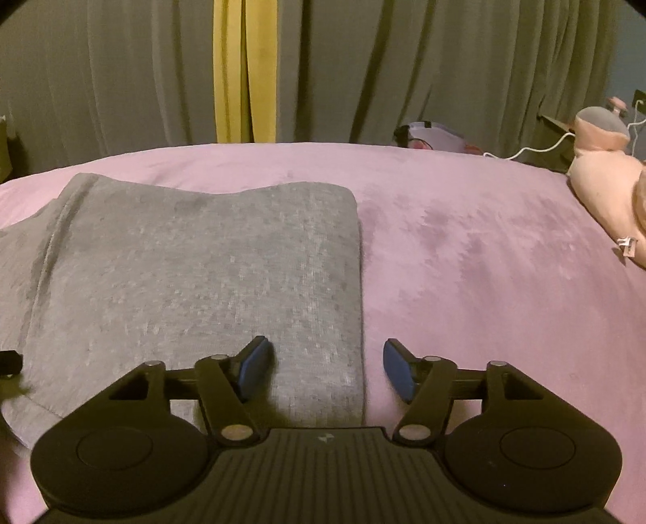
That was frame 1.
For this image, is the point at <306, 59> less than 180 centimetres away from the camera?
yes

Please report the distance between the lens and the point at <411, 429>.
~5.9 centimetres

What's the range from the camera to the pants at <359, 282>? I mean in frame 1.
~20.4 centimetres

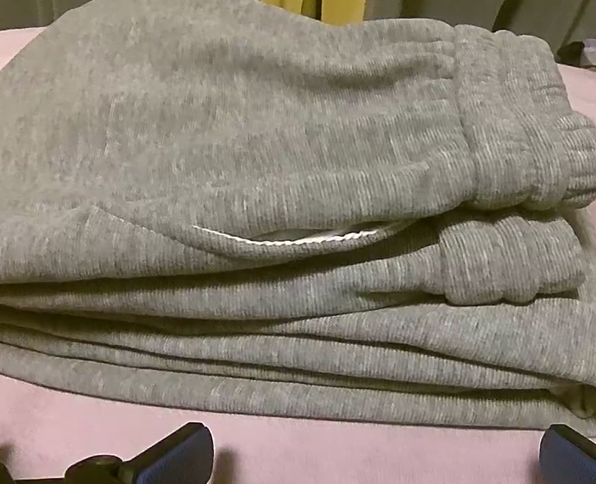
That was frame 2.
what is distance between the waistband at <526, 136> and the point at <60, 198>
~18.5 centimetres

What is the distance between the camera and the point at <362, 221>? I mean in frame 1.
~26.0 centimetres

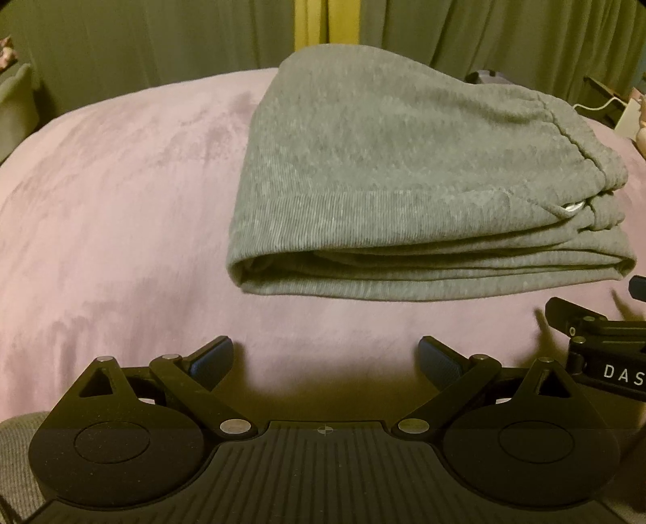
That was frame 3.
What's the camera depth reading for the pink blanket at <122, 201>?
~22.3 centimetres

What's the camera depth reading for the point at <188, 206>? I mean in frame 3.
~21.8 centimetres

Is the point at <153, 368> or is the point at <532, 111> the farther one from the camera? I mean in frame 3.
the point at <532, 111>

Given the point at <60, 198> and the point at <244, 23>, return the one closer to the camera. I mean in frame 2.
the point at <60, 198>

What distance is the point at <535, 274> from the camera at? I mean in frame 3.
~18.2 centimetres

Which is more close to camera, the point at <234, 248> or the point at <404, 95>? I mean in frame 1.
the point at <234, 248>

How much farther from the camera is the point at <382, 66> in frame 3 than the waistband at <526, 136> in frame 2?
5.6 centimetres

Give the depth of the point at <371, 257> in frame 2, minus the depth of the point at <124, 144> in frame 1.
-79.9 centimetres

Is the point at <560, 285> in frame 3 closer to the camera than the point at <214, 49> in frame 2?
yes

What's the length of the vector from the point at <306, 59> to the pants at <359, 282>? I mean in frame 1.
~98.7 centimetres

